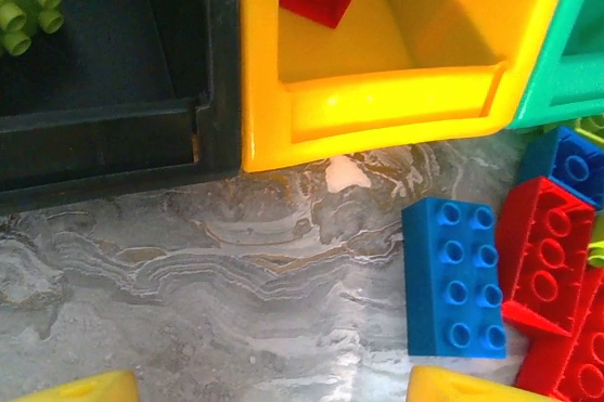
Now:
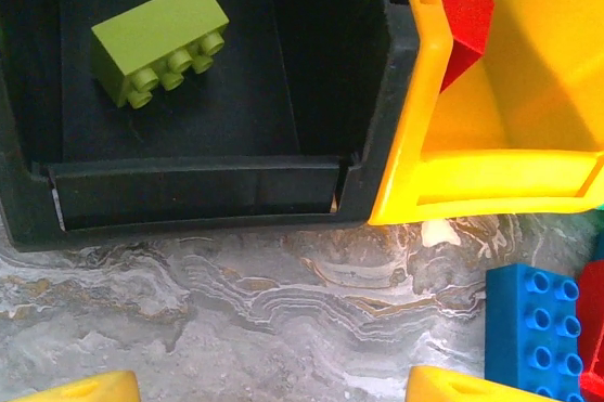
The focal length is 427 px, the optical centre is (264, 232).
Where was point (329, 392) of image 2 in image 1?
[231, 360]
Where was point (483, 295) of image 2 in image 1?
[400, 236]
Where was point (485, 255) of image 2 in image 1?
[399, 194]
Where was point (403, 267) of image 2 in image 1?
[308, 217]
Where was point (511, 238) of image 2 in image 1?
[427, 174]
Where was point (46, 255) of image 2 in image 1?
out of view
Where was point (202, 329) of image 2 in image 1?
[80, 310]
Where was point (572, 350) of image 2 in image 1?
[490, 280]
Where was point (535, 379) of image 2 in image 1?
[450, 316]
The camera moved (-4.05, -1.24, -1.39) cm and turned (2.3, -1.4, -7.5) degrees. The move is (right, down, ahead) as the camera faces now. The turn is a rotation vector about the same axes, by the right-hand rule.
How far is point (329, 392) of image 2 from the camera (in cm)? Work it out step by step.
Match in image 1: (231, 360)
Lens distortion: small
Without the rotation = (231, 360) rotated by (-2.3, 1.4, 7.5) degrees = (223, 374)
Parallax in x = 223 − 329 = -106 px
Pixels from centre = 223 − 264 = -41 px
Depth = (focal length × move right − pixels from centre × move ahead) ÷ parallax = (427 × (-4.05) − (-41) × (-1.39)) ÷ (-106) = (-1729.35 − 56.99) ÷ (-106) = -1786.34 ÷ (-106) = 16.9 cm
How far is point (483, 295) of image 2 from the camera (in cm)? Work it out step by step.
Match in image 1: (400, 236)
Lens distortion: small
Without the rotation = (400, 236) rotated by (-2.3, 1.4, 7.5) degrees = (409, 272)
Parallax in x = 409 − 483 = -74 px
Pixels from centre = 409 − 264 = 145 px
Depth = (focal length × move right − pixels from centre × move ahead) ÷ parallax = (427 × (-4.05) − 145 × (-1.39)) ÷ (-74) = (-1729.35 − (-201.55)) ÷ (-74) = -1527.8 ÷ (-74) = 20.6 cm
